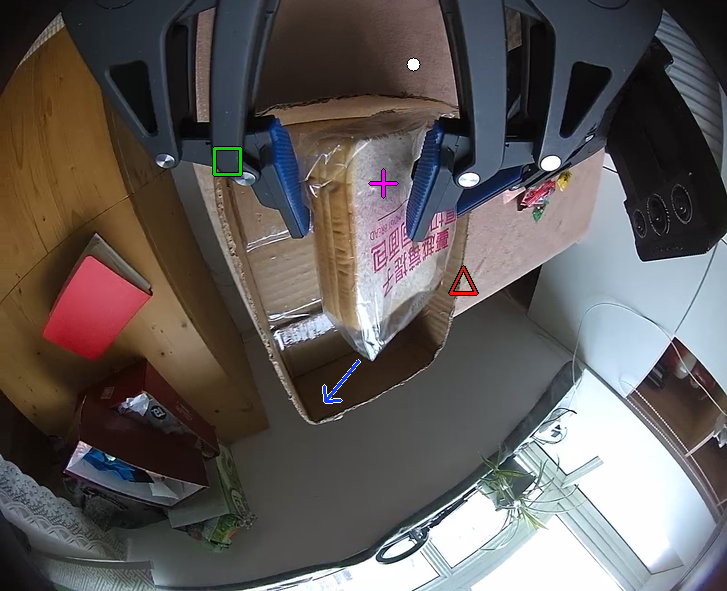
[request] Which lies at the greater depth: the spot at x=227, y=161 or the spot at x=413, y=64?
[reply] It's the spot at x=413, y=64.
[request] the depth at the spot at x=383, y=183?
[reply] Approximately 104 mm.
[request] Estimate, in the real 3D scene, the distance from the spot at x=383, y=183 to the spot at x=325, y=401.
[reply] Close to 227 mm.
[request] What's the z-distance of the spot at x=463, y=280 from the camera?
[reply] 364 mm from the camera.
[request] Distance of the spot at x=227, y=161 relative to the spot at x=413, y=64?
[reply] It's about 205 mm.
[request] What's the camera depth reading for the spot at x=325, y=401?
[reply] The depth is 272 mm.
